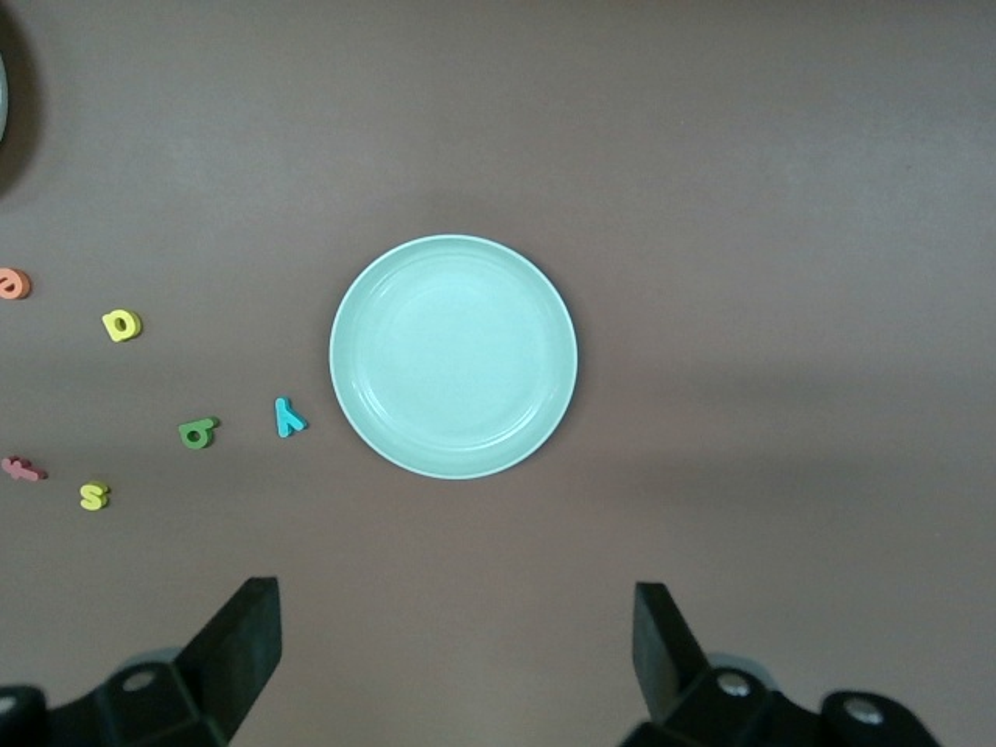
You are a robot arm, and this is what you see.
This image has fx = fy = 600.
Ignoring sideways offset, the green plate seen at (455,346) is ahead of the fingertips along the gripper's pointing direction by 13.5in.
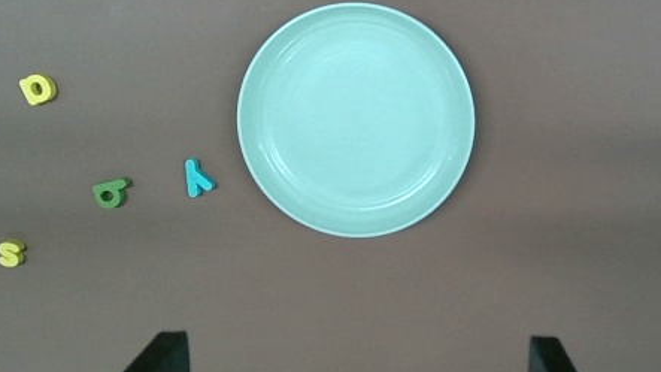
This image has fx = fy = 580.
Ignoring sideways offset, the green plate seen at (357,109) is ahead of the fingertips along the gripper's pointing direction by 13.5in.
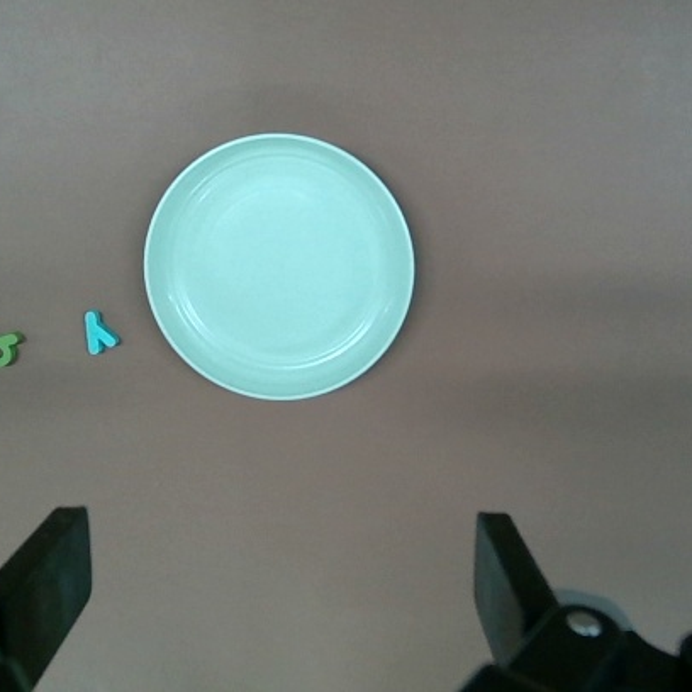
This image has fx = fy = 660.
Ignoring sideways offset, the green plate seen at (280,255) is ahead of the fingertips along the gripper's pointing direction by 13.5in.
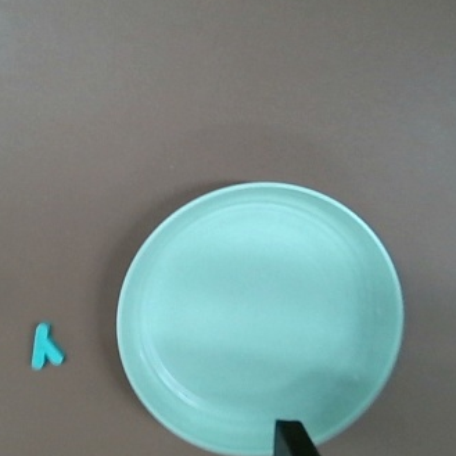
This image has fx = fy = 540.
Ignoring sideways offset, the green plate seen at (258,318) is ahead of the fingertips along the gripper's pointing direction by 8.9in.
